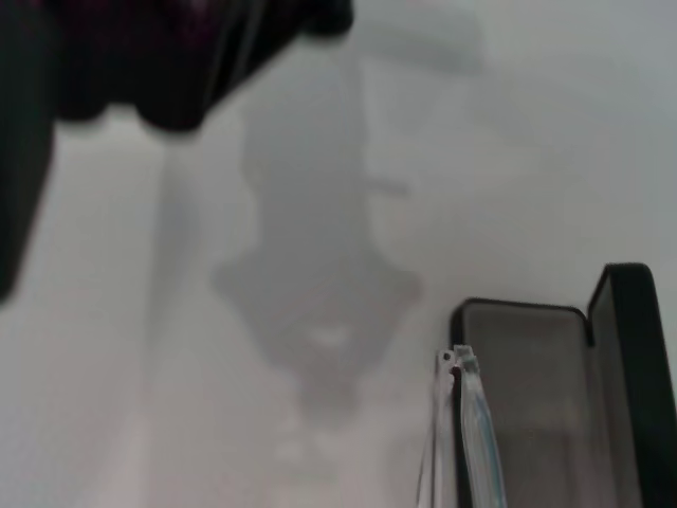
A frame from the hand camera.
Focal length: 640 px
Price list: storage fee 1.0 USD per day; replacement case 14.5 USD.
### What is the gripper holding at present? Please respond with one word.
Nothing

### distance from camera to the case at (524, 402)? No need to be exact.
About 308 mm.

### Give the depth of the surface at (501, 86) relative to the camera. No need to be exact.
About 402 mm.

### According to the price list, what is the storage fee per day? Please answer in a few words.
1.0 USD per day

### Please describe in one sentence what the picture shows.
The picture shows a pale surface with a grey shadow across it, a dark case with a grey interior at the lower right, a clear, shiny object at the case's left edge, and dark gripper parts at the upper left.

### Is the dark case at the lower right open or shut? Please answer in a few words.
It is open.

